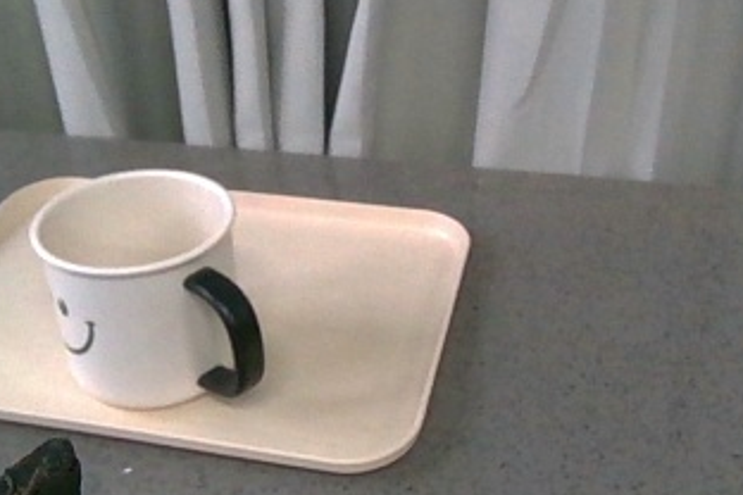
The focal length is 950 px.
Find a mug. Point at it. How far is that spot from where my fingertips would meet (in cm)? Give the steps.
Where the fingertips would meet: at (470, 471), depth: about 10.0 cm
Mug: at (160, 329), depth: about 43.1 cm
Forward = object depth - fingertip depth = 43.1 - 10.0 = 33.1 cm
Right of the fingertips: about -11.5 cm
Down from the fingertips: about 1.0 cm
Total distance = sqrt(forward^2 + right^2 + down^2) = sqrt(33.1^2 + (-11.5)^2 + 1.0^2) = 35.1 cm
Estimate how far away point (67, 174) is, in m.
0.69
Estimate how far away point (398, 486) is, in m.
0.42
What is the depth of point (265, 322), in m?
0.53
